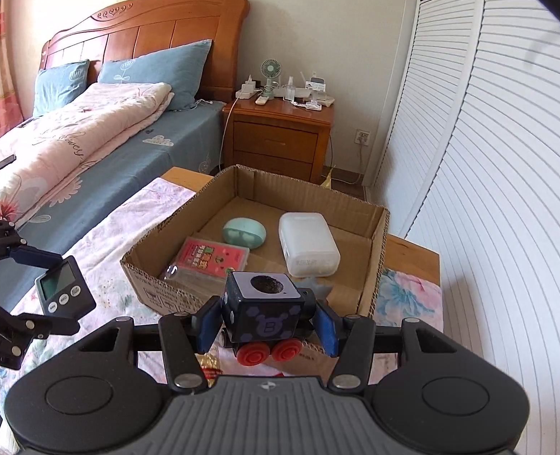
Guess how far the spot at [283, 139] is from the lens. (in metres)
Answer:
Approx. 1.129 metres.
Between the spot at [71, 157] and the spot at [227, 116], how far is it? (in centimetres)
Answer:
Approx. 68.7 centimetres.
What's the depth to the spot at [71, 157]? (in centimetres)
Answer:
Approx. 60.8 centimetres.
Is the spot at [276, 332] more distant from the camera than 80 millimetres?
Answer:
Yes.
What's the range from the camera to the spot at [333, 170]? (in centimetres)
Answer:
Approx. 160.2 centimetres.
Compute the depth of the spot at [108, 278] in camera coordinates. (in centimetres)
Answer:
Approx. 31.1 centimetres.
